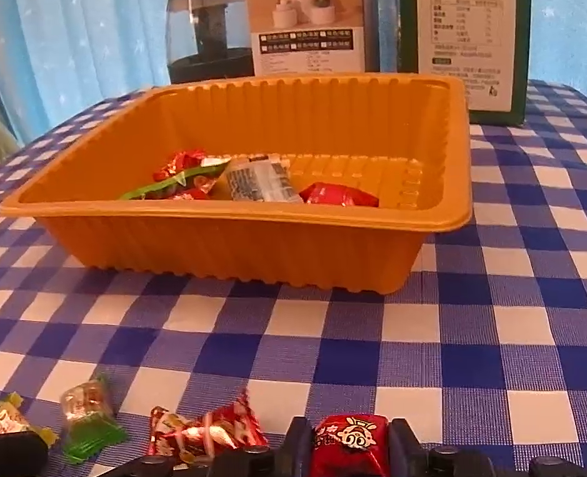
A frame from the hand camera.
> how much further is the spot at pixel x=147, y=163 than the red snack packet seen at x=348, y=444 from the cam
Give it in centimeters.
25.5 centimeters
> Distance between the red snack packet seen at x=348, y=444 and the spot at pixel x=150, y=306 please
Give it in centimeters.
16.0 centimeters
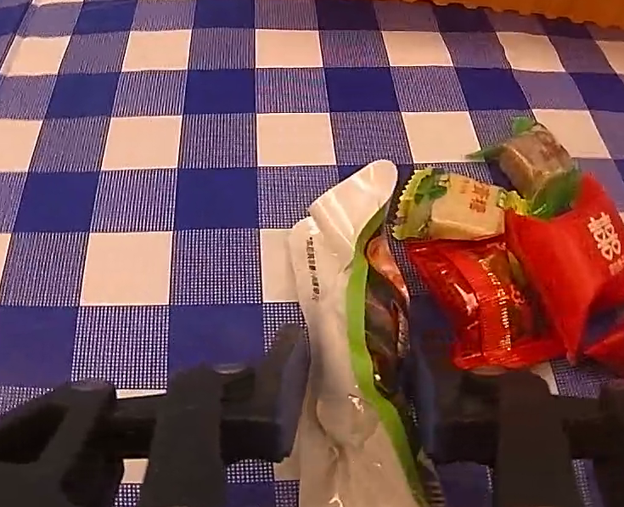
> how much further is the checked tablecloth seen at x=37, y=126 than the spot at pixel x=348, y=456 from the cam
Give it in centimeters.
8.7 centimeters
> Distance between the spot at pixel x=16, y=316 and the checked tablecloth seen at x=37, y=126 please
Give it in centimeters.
8.3 centimeters
